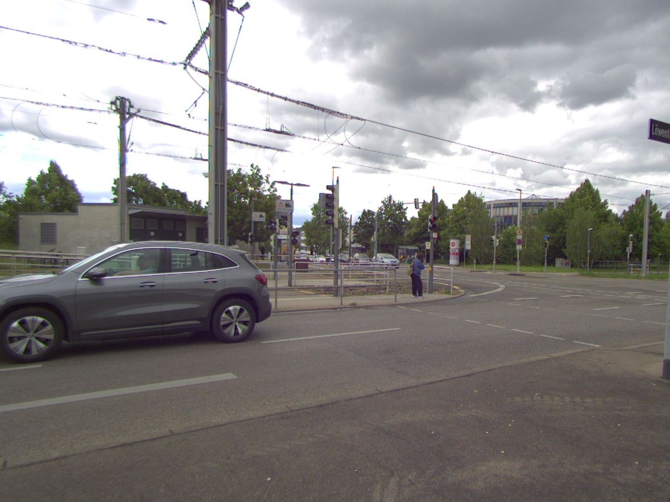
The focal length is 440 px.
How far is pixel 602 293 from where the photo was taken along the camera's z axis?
669 inches

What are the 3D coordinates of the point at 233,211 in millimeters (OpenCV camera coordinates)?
(-6967, -2595, 30989)

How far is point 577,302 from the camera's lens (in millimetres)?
13610

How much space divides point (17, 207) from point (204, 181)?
32.4 m

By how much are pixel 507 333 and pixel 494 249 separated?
6495 centimetres

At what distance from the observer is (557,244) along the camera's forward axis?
63606 mm

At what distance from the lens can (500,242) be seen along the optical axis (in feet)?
226

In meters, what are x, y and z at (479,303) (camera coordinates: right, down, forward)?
(4.27, 1.49, 12.83)

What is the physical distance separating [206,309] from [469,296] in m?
10.5

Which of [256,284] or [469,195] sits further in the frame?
[469,195]

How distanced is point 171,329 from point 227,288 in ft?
3.40

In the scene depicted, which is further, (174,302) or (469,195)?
(469,195)

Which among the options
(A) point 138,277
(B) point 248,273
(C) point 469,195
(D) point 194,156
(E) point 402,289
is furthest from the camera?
(C) point 469,195

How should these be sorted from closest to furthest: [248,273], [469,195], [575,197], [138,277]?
1. [138,277]
2. [248,273]
3. [575,197]
4. [469,195]

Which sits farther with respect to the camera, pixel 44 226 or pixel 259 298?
pixel 44 226

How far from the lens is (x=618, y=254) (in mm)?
74637

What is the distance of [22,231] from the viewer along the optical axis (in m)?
30.0

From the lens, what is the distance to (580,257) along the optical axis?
2134 inches

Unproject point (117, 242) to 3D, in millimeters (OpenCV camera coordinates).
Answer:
(-10700, -387, 22531)

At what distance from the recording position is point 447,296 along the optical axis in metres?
15.0

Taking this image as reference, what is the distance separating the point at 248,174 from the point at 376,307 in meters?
23.3

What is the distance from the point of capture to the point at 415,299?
534 inches

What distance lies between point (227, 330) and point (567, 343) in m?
5.97
